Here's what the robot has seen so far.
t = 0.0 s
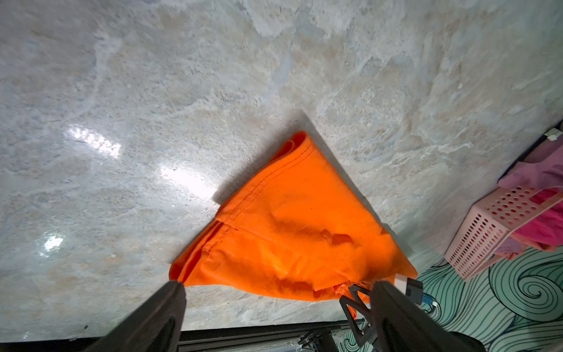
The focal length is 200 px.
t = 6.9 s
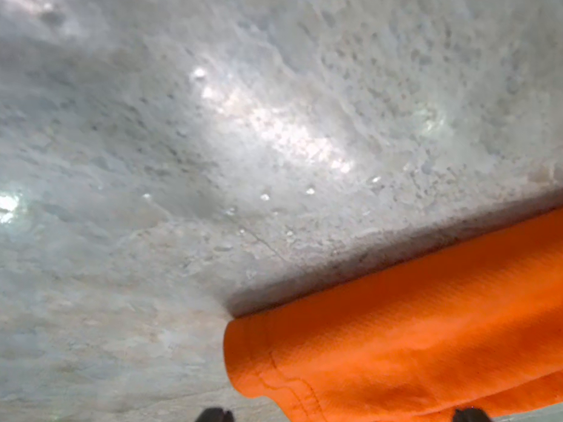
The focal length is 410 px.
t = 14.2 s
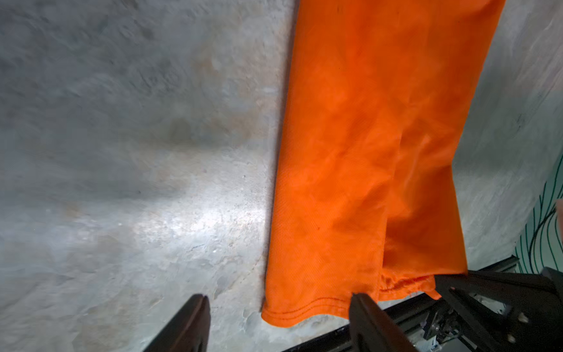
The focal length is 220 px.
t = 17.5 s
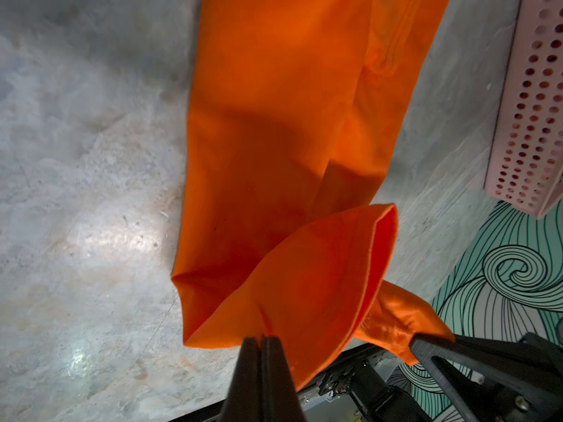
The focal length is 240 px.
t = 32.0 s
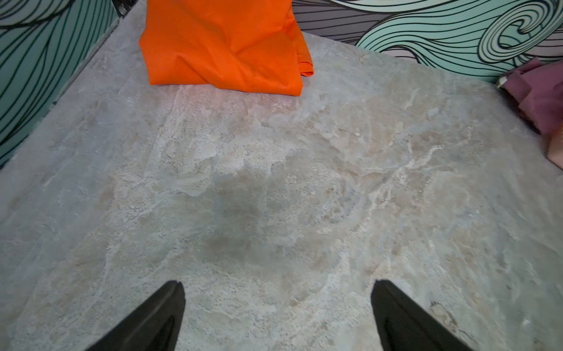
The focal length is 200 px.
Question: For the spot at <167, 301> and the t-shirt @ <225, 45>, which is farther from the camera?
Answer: The t-shirt @ <225, 45> lies farther out.

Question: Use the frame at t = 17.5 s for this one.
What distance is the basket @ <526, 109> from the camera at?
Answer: Depth: 33.3 centimeters.

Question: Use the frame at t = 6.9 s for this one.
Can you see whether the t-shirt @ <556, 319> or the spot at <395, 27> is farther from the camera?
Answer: The more distant is the t-shirt @ <556, 319>.

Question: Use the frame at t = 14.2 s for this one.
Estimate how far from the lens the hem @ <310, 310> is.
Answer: That's 20.3 centimeters.

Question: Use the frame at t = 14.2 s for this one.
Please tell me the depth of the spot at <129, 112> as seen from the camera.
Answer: About 11.3 centimeters from the camera.

